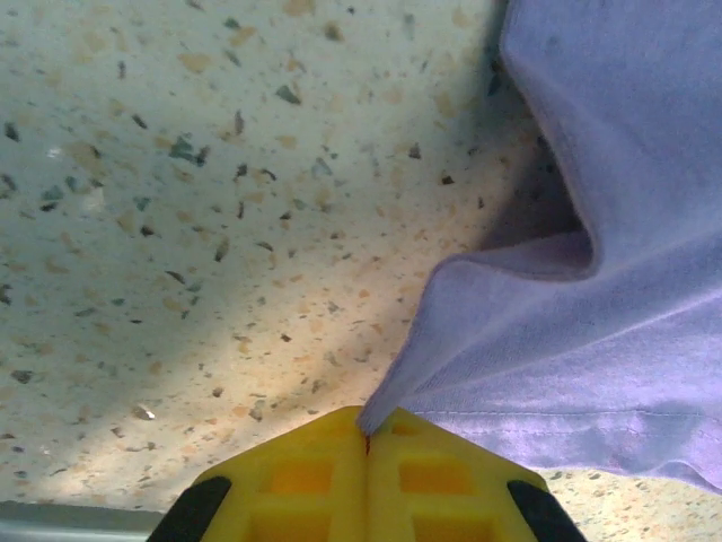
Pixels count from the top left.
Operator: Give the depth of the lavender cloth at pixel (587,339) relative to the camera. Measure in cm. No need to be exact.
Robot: 10 cm
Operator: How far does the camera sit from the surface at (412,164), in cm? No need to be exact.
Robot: 8 cm
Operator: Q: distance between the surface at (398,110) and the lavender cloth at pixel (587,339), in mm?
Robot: 67 mm
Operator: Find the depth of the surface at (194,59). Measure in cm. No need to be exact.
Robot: 6 cm
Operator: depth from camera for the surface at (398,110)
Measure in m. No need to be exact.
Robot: 0.07 m
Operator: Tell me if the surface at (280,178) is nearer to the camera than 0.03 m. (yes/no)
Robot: no
